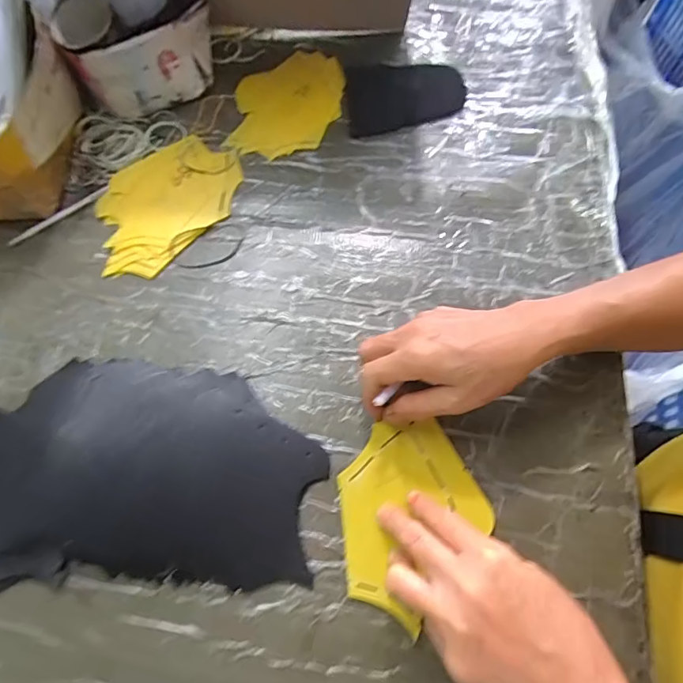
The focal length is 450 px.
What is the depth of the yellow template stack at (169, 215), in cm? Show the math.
Edges: (102, 273), (239, 159)
Physical span ≈ 17.6 cm
Span in pixels = √((239 − 102)² + (273 − 159)²) = 178 px
Distance from the camera = focal length × physical span / span in pixels = 450 × 17.6 / 178 = 44.5 cm
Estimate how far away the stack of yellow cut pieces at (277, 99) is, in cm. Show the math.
Edges: (234, 99), (342, 99)
Physical span ≈ 11.6 cm
Span in pixels = 342 − 234 = 108 px
Distance from the camera = focal length × physical span / span in pixels = 450 × 11.6 / 108 = 48.3 cm
